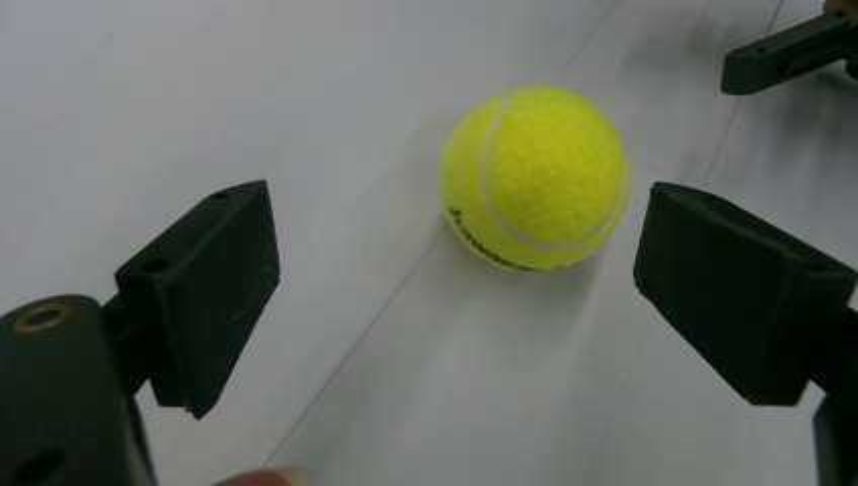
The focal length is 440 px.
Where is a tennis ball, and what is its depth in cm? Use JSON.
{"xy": [537, 173], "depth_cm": 13.4}
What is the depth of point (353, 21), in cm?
24.1
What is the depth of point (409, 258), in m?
0.180
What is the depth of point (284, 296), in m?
0.165
